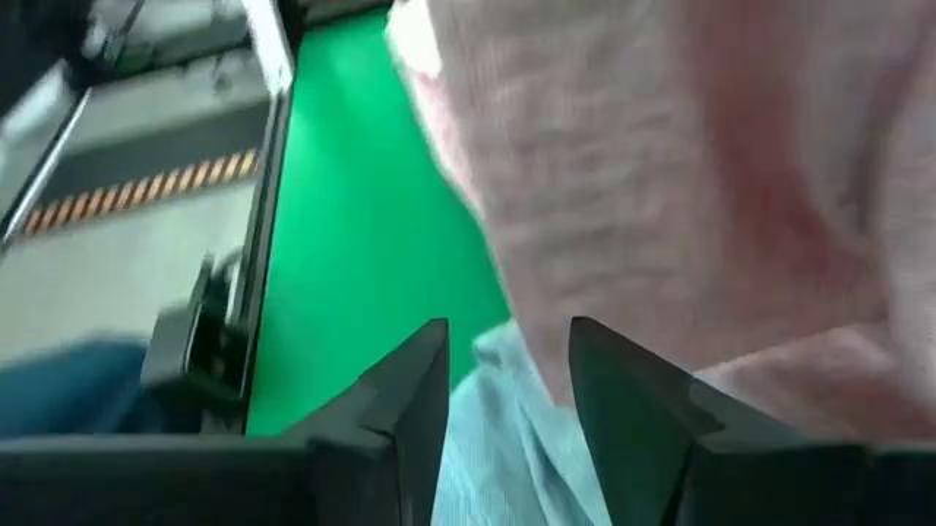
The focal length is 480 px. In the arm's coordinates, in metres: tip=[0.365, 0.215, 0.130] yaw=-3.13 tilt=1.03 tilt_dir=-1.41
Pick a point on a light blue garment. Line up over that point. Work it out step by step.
Light blue garment: pixel (505, 424)
Going straight down, the gripper lands at: (553, 455)
Gap right in the image ≈ -0.020 m
Gap up in the image ≈ 0.016 m
Image right, in the arm's axes = (cos(yaw), sin(yaw)) = (cos(-3.13), sin(-3.13)) = (-1.000, -0.012)
Image up, in the arm's axes = (-sin(yaw), cos(yaw)) = (0.012, -1.000)
Move = gap right * image right + gap up * image up = -0.020 * (-1.000, -0.012) + 0.016 * (0.012, -1.000) = (0.020, -0.016) m
Target = tip + move = (0.365, 0.215) + (0.020, -0.016) = (0.385, 0.199) m
Length of the move = sqrt(0.020^2 + (-0.016)^2) = 0.026 m
Already lined up (within 0.02 m)? 0.026 >= 0.02, so no
